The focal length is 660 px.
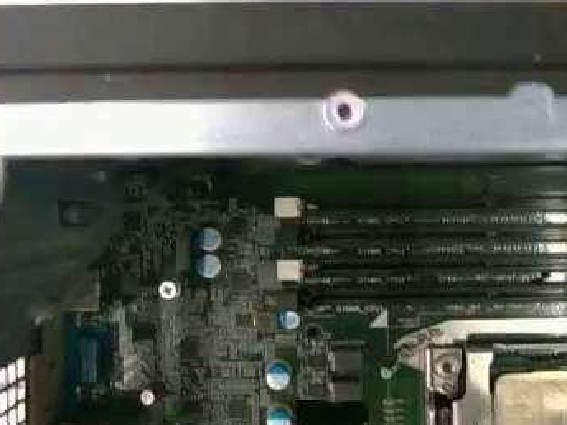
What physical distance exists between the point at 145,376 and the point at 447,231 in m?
0.115

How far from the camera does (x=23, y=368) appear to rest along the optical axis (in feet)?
0.623

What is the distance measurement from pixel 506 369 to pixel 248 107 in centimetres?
17.7

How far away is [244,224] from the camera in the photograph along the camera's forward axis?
22.7cm

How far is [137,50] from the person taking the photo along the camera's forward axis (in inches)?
3.07

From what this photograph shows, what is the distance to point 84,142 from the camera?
80 millimetres

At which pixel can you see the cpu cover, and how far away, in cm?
(452, 415), 22.2 cm

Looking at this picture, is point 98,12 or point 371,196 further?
point 371,196

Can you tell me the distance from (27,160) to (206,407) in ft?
0.534

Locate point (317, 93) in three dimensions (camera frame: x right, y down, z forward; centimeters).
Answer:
(0.4, -1.4, 7.9)

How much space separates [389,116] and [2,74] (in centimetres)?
4.8

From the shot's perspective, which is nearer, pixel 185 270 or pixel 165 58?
pixel 165 58

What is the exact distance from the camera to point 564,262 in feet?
0.740

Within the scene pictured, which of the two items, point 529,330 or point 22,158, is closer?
point 22,158

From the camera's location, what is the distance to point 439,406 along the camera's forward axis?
224 mm

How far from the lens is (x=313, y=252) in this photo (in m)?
0.223

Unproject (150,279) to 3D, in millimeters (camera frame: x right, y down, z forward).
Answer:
(-46, 23, 228)

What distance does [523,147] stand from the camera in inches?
3.13
